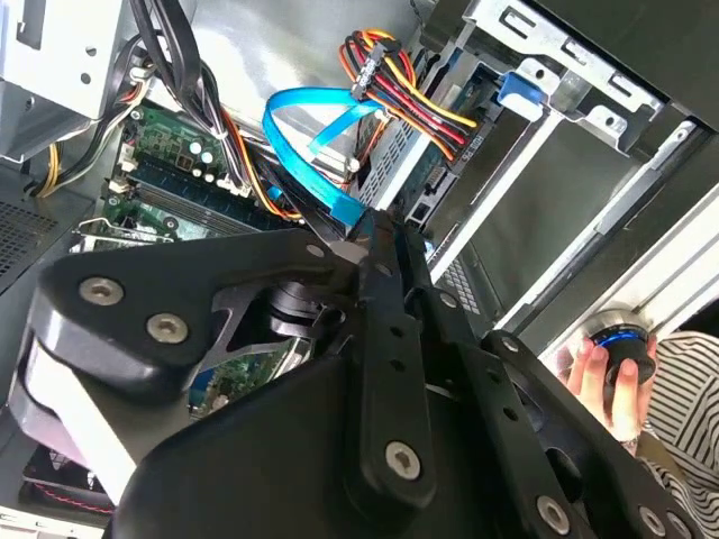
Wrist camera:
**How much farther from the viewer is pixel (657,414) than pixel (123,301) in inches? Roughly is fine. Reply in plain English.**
It's 26 inches deeper.

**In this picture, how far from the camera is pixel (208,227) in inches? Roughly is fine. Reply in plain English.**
The depth is 14 inches.

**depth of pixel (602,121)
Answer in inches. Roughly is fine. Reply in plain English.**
7 inches.

